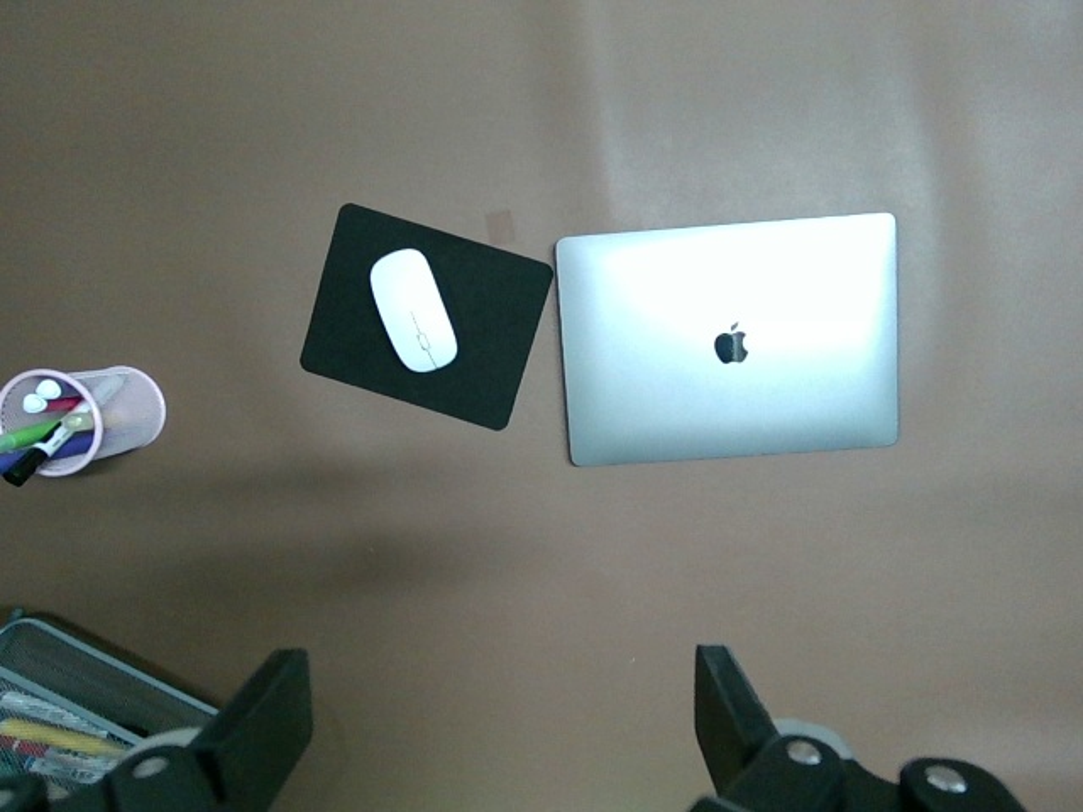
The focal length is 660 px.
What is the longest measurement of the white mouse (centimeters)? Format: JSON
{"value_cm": 11.0}
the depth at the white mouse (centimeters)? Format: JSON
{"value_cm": 59.6}
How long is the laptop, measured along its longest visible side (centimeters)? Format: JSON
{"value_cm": 30.1}
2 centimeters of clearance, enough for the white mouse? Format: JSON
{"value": false}
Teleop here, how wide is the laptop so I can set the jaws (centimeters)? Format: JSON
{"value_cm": 20.9}
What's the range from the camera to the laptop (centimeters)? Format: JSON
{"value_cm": 59.6}
